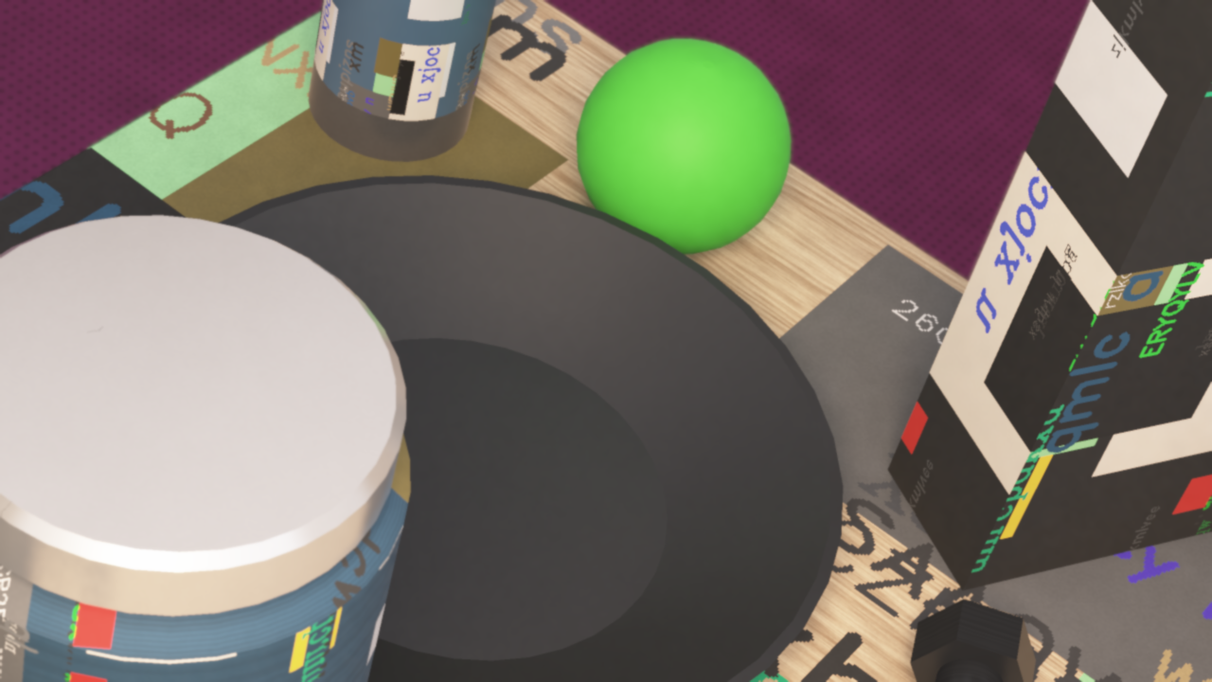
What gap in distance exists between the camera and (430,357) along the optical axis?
62.3 cm

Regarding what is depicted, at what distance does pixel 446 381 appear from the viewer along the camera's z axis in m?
0.618

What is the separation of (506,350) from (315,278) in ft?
0.682

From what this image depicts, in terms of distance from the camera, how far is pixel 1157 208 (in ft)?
1.708

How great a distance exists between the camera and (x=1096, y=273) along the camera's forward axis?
1.770ft

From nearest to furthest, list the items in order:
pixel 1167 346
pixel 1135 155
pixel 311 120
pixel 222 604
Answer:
pixel 222 604 < pixel 1135 155 < pixel 1167 346 < pixel 311 120

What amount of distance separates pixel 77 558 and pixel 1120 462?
29.7 centimetres

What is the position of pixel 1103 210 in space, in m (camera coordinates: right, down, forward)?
(0.106, -0.028, 0.534)

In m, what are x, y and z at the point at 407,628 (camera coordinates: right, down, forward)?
(-0.045, 0.065, 0.563)

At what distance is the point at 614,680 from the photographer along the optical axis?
1.819 feet

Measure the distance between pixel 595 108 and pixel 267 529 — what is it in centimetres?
28.2

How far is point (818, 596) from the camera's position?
1.864 feet

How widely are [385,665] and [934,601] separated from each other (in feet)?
0.461

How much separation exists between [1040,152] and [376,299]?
0.569 feet

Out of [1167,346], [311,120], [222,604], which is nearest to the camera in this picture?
[222,604]

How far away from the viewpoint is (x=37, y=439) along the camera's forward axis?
387 mm

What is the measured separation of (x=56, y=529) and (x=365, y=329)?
67 mm

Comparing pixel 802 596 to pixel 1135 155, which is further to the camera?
pixel 802 596

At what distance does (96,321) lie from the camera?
40.7cm

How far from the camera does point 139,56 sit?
2.059 m

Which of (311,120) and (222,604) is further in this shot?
(311,120)

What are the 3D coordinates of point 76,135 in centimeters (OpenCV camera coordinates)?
(-41.9, -16.2, 197.9)

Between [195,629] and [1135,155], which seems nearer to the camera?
[195,629]
